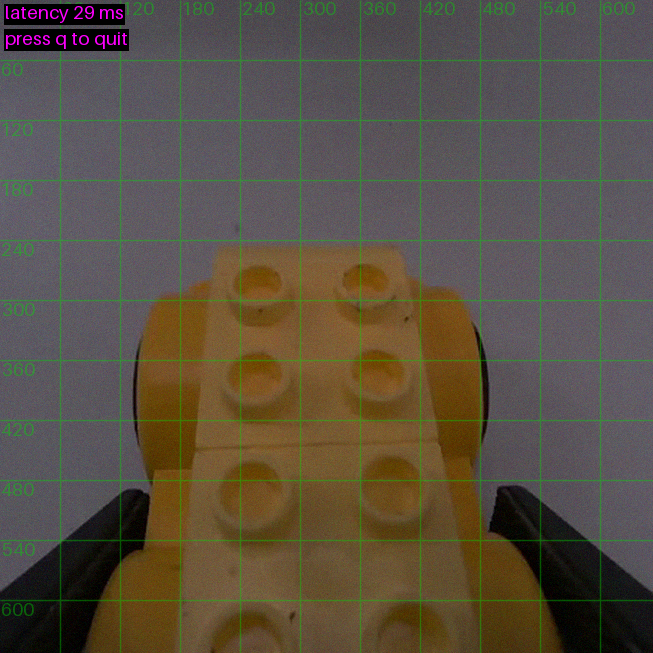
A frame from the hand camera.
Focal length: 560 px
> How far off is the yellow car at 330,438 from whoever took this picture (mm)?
72mm
